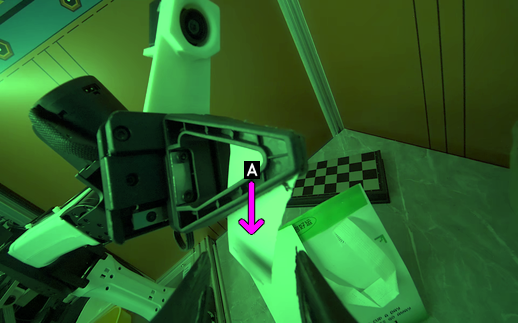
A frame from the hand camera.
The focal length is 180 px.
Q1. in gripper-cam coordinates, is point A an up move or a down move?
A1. up

